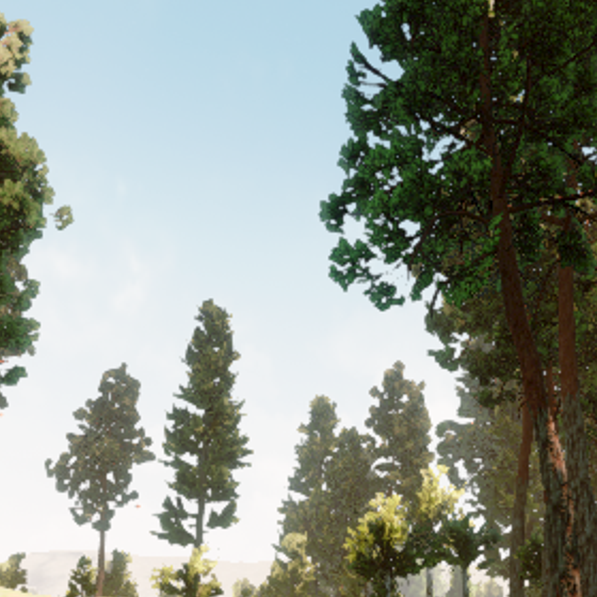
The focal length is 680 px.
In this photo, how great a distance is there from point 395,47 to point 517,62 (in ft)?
9.64

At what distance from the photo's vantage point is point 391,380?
7166 centimetres

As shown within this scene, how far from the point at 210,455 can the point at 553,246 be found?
2878cm

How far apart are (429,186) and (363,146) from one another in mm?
4682

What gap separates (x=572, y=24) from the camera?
705 inches

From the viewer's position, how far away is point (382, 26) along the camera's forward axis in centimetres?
1720

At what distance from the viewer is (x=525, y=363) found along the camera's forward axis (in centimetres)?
1506

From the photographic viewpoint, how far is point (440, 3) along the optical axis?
58.8ft

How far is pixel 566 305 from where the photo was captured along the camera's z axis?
28.1 meters

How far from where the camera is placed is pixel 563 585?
498 inches

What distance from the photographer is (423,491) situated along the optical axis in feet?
171

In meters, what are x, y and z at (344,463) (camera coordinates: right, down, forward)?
(4.95, 17.74, 69.84)

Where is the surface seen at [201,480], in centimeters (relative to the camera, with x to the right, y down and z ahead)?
(-763, 1478, 5312)

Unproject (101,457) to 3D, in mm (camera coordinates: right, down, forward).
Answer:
(-18540, 15492, 64406)

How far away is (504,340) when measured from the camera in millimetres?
33872
